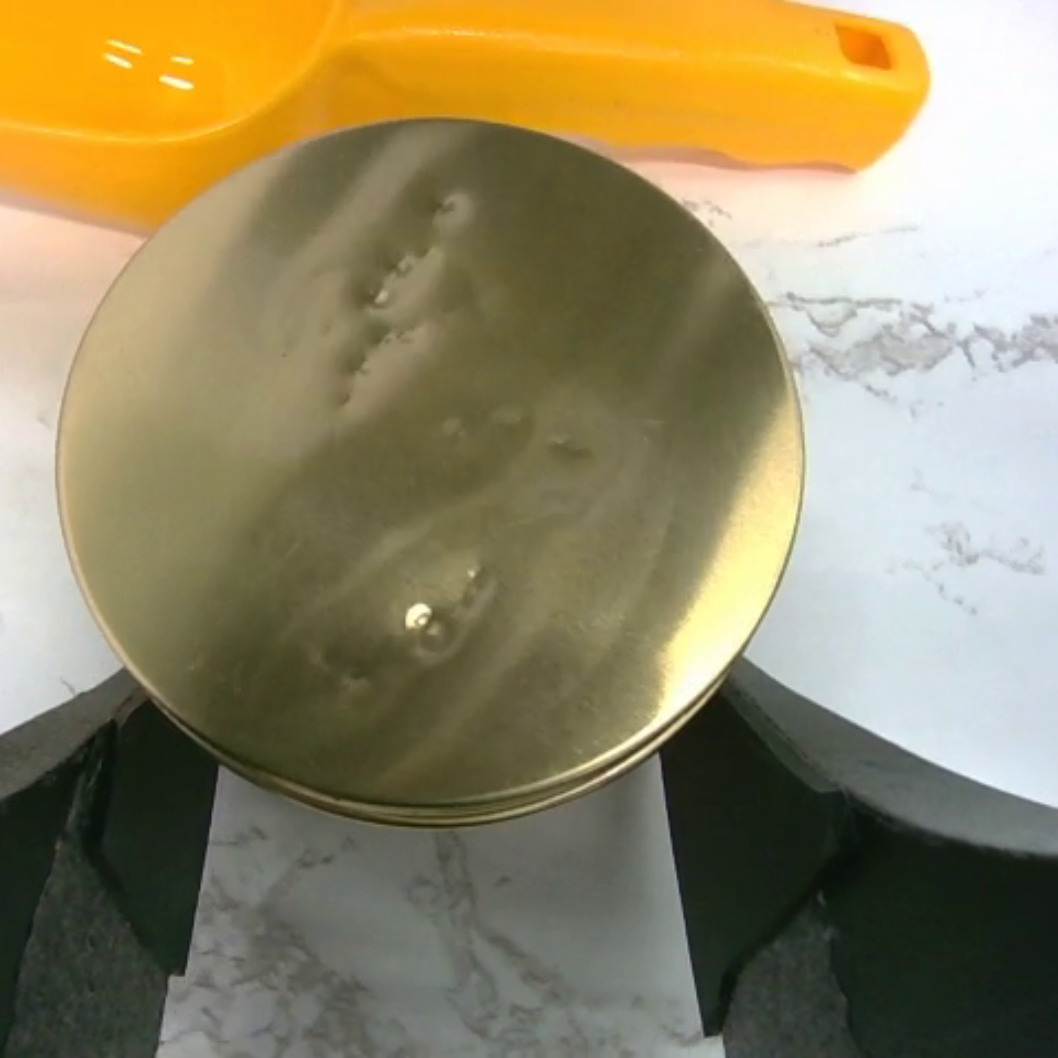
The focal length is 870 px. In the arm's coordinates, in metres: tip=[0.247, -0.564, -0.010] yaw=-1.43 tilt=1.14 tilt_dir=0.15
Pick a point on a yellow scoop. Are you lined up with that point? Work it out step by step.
Yellow scoop: pixel (261, 65)
Spot straight below the gripper: (443, 640)
Offset right in the picture ≈ -0.031 m
Offset up in the picture ≈ 0.100 m
Picture right, in the arm's axes = (cos(yaw), sin(yaw)) = (cos(-1.43), sin(-1.43)) = (0.140, -0.990)
Picture up, in the arm's axes = (-sin(yaw), cos(yaw)) = (0.990, 0.140)
Move = offset right * picture right + offset up * picture up = -0.031 * (0.140, -0.990) + 0.100 * (0.990, 0.140) = (0.095, 0.045) m
New position = tip + move = (0.247, -0.564) + (0.095, 0.045) = (0.342, -0.519) m
Length of the move = sqrt(0.095^2 + 0.045^2) = 0.105 m
Lined up (within 0.02 m)? 0.105 >= 0.02, so no
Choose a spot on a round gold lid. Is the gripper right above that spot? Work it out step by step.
Round gold lid: pixel (433, 435)
Spot straight below the gripper: (443, 640)
Offset right in the picture ≈ 0.001 m
Offset up in the picture ≈ 0.014 m
Picture right, in the arm's axes = (cos(yaw), sin(yaw)) = (cos(-1.43), sin(-1.43)) = (0.140, -0.990)
Picture up, in the arm's axes = (-sin(yaw), cos(yaw)) = (0.990, 0.140)
Move = offset right * picture right + offset up * picture up = 0.001 * (0.140, -0.990) + 0.014 * (0.990, 0.140) = (0.014, 0.001) m
New position = tip + move = (0.247, -0.564) + (0.014, 0.001) = (0.261, -0.563) m
Length of the move = sqrt(0.014^2 + 0.001^2) = 0.014 m
Lined up (within 0.02 m)? 0.014 < 0.02, so yes
